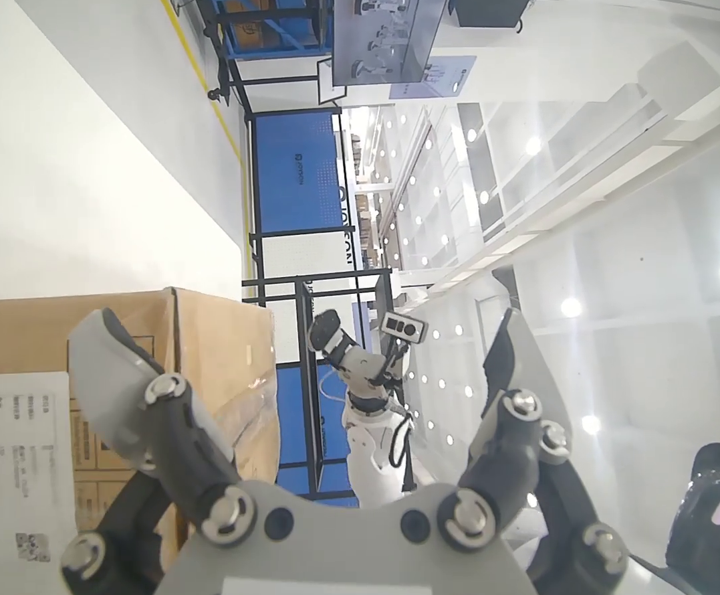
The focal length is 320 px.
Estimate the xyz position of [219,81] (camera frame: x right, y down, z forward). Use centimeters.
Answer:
(-125.7, -193.9, 275.3)

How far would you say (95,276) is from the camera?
31.2cm

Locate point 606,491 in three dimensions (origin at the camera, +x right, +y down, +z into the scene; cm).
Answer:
(308.2, 241.4, 386.2)

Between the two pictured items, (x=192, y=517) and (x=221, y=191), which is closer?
(x=192, y=517)

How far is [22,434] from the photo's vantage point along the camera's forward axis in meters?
0.151

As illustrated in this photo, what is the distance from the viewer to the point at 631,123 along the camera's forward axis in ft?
11.931

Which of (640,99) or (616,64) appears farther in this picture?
(640,99)

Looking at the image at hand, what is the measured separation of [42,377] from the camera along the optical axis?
15.5 centimetres

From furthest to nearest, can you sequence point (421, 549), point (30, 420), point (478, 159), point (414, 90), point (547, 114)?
point (478, 159)
point (547, 114)
point (414, 90)
point (30, 420)
point (421, 549)

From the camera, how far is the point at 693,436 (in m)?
3.244

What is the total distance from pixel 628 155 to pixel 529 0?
216.0cm

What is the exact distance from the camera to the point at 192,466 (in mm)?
66

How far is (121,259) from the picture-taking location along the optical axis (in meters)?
0.358

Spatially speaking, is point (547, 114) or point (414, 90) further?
point (547, 114)

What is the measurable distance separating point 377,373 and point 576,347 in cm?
495.8

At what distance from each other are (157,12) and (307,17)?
118.2cm

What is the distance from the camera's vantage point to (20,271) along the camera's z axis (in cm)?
22.3

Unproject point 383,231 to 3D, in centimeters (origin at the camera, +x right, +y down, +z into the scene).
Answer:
(46.9, -131.8, 648.2)

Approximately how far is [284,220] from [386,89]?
5.393 ft

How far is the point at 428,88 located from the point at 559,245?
2946mm

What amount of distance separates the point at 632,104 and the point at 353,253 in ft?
11.645

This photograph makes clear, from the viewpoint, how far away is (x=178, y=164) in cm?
187.2

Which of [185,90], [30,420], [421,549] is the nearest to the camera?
[421,549]
